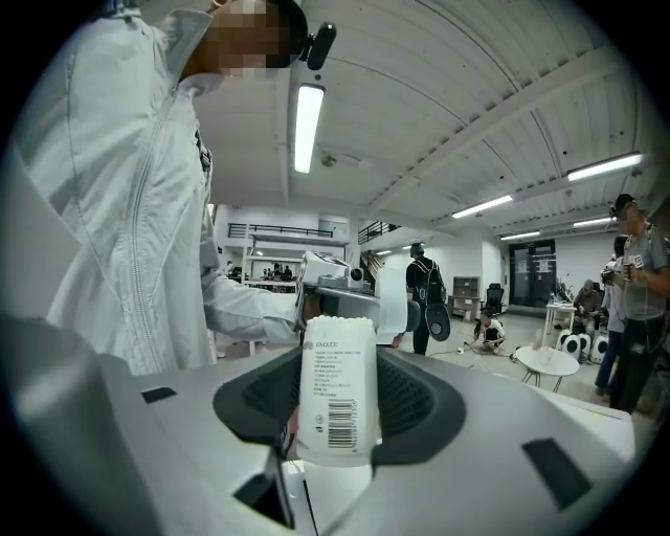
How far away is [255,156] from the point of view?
82.72 inches

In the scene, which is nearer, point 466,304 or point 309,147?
point 309,147

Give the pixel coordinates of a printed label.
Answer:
[337, 387]

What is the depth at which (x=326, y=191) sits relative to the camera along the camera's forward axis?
3.343 meters

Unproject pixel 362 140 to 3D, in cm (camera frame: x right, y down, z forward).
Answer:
(32.8, -180.3, 181.8)

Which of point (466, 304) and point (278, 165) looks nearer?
point (278, 165)

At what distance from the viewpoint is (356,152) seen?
207.1 cm

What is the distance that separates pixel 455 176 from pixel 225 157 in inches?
158.31

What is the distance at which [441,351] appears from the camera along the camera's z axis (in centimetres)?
232.5

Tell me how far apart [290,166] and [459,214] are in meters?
3.415

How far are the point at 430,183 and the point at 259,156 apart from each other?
3144 mm

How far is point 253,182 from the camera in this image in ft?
9.494

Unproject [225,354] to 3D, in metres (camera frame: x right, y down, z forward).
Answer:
(-1.760, 1.296, 1.984)

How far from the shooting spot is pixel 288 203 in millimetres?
3557

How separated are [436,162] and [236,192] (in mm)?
4099

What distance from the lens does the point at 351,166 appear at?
2.447m

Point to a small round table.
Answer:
(549, 362)

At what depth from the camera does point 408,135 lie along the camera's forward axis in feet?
5.269
